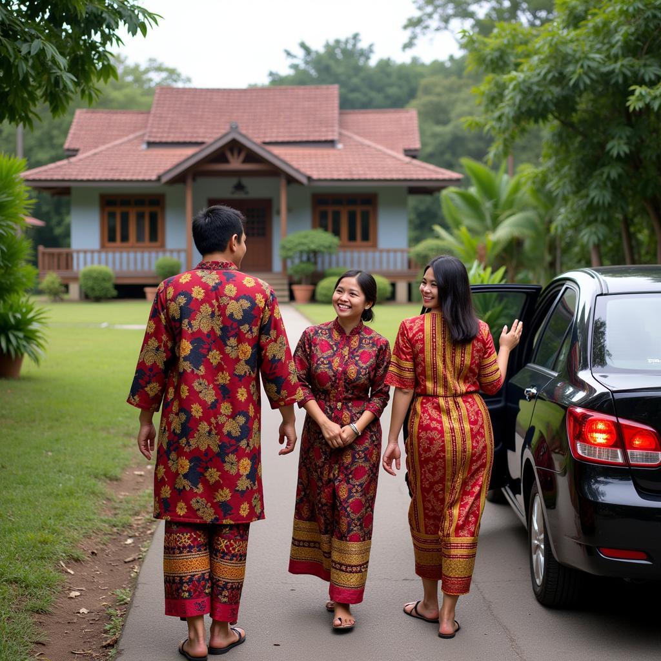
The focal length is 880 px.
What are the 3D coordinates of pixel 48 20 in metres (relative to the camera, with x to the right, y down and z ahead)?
(-2.35, -2.58, 7.34)

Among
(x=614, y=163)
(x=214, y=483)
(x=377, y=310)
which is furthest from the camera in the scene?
(x=377, y=310)

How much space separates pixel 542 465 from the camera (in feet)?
14.3

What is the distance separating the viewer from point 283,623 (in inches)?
172

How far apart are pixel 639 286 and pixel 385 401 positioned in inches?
58.7

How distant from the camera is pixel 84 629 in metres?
4.37

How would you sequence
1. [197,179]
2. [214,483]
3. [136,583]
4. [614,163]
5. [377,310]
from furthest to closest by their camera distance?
[197,179] → [377,310] → [614,163] → [136,583] → [214,483]

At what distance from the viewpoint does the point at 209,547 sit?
4000 mm

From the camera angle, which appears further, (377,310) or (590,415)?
(377,310)

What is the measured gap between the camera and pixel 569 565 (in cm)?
402

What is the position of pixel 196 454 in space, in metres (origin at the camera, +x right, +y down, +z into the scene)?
(-0.59, 0.55, 3.89)

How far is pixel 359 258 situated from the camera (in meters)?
30.0

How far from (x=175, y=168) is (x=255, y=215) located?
14.6ft

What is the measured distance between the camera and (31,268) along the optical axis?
11.7 meters

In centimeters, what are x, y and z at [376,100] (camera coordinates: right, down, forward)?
(304, -1536, 5884)

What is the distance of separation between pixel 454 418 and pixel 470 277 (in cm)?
926

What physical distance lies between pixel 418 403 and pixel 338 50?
64679 mm

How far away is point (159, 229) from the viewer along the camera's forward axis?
99.9ft

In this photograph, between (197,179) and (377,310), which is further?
(197,179)

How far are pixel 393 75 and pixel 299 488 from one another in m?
58.6

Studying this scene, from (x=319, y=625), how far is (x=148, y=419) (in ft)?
4.37

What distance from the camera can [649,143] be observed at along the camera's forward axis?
11.9 m

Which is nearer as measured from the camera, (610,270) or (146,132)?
(610,270)
